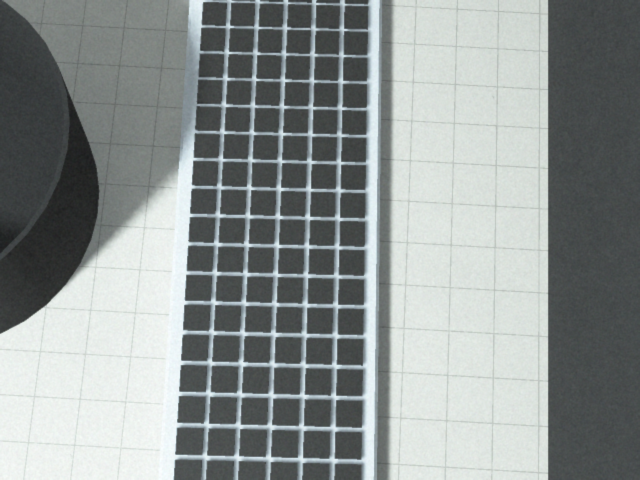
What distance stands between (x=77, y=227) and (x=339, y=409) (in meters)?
0.194

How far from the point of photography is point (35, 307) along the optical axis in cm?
73.9

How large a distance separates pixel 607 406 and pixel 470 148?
25.1cm

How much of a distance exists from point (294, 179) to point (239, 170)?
0.117 ft

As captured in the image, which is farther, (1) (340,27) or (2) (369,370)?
(1) (340,27)

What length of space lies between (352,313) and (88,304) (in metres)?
0.167

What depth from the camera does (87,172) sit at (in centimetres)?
72.5

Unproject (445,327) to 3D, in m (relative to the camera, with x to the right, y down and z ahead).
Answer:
(0.079, 0.055, 0.747)

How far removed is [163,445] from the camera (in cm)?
71.0

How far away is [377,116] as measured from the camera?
775 millimetres

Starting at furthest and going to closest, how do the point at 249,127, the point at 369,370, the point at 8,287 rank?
1. the point at 249,127
2. the point at 369,370
3. the point at 8,287

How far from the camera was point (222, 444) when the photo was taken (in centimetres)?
70.7

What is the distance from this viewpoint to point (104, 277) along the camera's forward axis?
0.755 m

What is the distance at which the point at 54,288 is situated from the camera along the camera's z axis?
74.0 cm

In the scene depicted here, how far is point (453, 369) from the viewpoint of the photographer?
739mm

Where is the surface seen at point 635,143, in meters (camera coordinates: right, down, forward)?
(0.148, -0.045, 0.555)

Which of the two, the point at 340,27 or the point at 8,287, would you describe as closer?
the point at 8,287

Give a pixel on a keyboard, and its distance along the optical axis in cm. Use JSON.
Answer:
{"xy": [276, 245], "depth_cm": 74.8}
